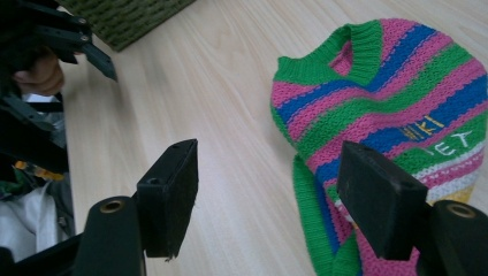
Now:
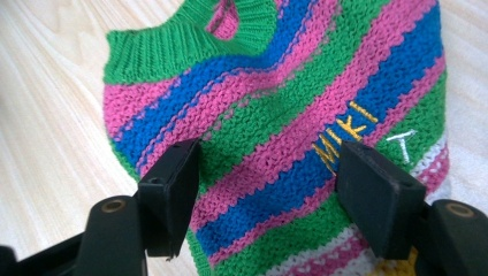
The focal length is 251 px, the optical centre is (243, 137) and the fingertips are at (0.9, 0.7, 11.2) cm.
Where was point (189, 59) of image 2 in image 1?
[326, 77]
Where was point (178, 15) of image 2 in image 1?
[314, 53]
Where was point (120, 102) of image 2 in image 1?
[283, 90]
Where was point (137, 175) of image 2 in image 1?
[286, 129]
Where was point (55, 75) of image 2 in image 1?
[211, 74]
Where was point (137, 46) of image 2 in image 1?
[297, 66]
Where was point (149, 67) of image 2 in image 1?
[302, 77]
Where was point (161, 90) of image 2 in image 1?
[307, 89]
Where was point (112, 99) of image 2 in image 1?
[279, 88]
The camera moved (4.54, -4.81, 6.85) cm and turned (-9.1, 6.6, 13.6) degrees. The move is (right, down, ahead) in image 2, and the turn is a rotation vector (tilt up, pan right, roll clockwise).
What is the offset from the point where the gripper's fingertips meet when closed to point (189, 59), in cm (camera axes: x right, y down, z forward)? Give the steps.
Same point in image 1: (326, 77)
Lens distortion: small
With the camera's turn undone = (326, 77) rotated by (9.1, -6.6, -13.6) degrees = (277, 20)
Parallax in x = 277 - 189 = 88 px
Pixels from centre = 277 - 243 = 34 px
Depth = (focal length · move right - pixels from centre · move ahead) / parallax = (251 · 4.54 - 34 · 6.85) / 88 = (1139.54 - 232.9) / 88 = 906.64 / 88 = 10.3 cm
Right of the camera = (x - centre x) · depth / focal length = (189 - 243) · 10.3 / 251 = -2.2 cm
Down from the camera = (y - centre y) · depth / focal length = (59 - 137) · 10.3 / 251 = -3.2 cm
From the fingertips = (right, down, depth) - fingertips = (-2.2, -3.2, 10.3) - (0.9, 0.7, 11.2) = (-3.1, -3.9, -0.9) cm
Between the fingers? no
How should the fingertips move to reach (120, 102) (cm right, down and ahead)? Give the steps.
Same point in image 1: (283, 90)
Lens distortion: small
With the camera's turn undone = (283, 90) rotated by (9.1, -6.6, -13.6) degrees = (238, 43)
Parallax in x = 238 - 120 = 118 px
Pixels from centre = 238 - 243 = -5 px
Depth = (focal length · move right - pixels from centre · move ahead) / parallax = (251 · 4.54 - (-5) · 6.85) / 118 = (1139.54 - (-34.25)) / 118 = 1173.79 / 118 = 9.9 cm
Right of the camera = (x - centre x) · depth / focal length = (120 - 243) · 9.9 / 251 = -4.9 cm
Down from the camera = (y - centre y) · depth / focal length = (102 - 137) · 9.9 / 251 = -1.4 cm
From the fingertips = (right, down, depth) - fingertips = (-4.9, -1.4, 9.9) - (0.9, 0.7, 11.2) = (-5.8, -2.1, -1.3) cm
Between the fingers? no
